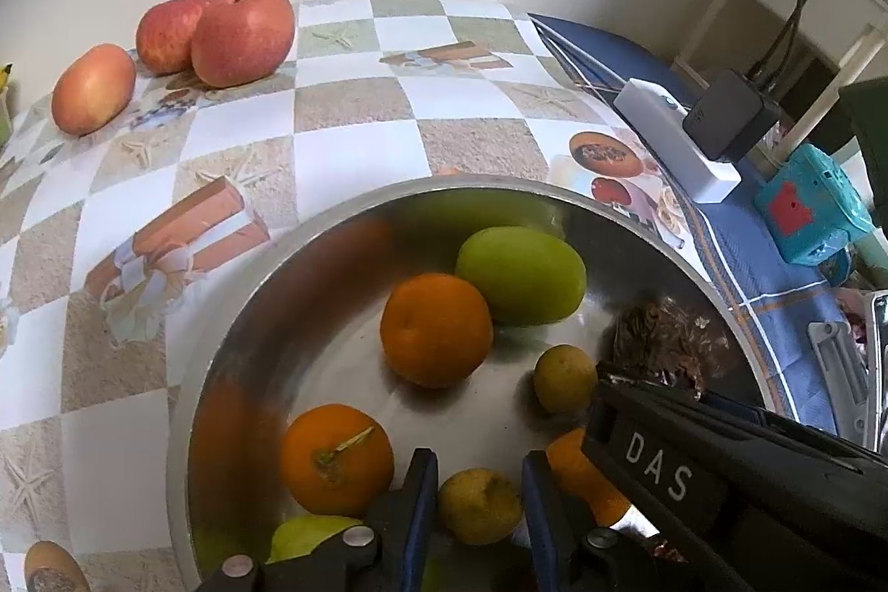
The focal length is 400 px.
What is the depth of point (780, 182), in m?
0.238
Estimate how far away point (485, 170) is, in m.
0.190
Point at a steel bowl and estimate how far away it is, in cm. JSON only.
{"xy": [239, 339], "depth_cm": 11.2}
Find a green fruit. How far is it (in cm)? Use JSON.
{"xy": [521, 274], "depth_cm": 13.9}
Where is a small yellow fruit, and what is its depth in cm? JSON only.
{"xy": [480, 505], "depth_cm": 11.0}
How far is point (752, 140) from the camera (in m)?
0.203
